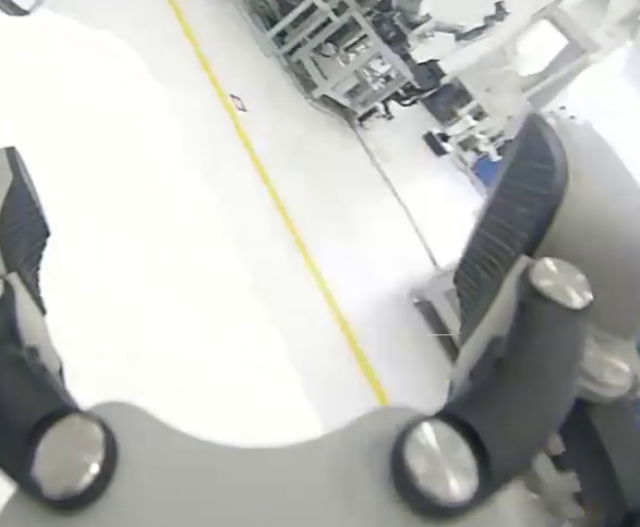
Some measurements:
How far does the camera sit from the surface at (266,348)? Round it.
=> 25 inches
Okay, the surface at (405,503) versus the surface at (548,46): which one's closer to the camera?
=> the surface at (405,503)
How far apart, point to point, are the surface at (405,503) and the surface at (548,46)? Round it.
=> 286 inches
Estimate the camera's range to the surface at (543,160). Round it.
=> 3 inches
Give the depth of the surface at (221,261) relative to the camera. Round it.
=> 25 inches
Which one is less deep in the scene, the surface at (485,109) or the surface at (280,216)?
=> the surface at (280,216)
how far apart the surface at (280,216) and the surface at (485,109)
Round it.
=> 194 inches
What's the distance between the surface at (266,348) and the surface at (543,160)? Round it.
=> 23 inches
